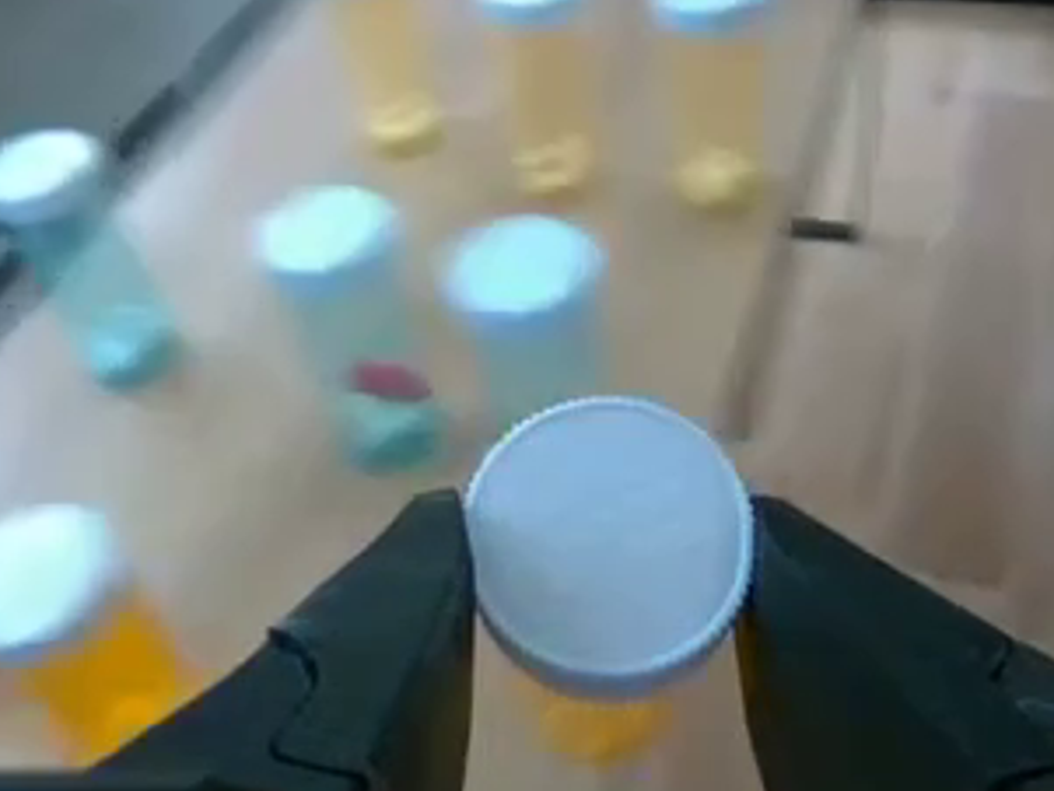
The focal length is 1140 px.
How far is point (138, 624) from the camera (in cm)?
18.2
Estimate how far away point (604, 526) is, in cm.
9.9
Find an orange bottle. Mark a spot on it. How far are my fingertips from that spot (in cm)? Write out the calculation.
Where the fingertips would meet: pixel (623, 554), depth ≈ 11.0 cm
Orange bottle: pixel (604, 575), depth ≈ 9.7 cm
Ahead = object depth - fingertip depth = 9.7 - 11.0 = -1.3 cm
Right of the fingertips ≈ -0.3 cm
Down from the fingertips ≈ 0.0 cm
Total distance = √(ahead² + right² + down²) = √((-1.3)² + (-0.3)² + 0.0²) = 1.3 cm
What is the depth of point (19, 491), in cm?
26.8
